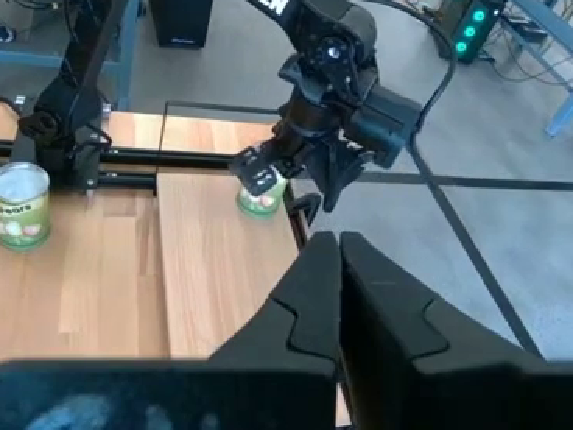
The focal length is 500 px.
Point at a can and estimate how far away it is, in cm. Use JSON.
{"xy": [19, 181], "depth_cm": 63.4}
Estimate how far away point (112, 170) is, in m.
0.81
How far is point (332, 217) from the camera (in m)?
2.16
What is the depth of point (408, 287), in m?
0.08
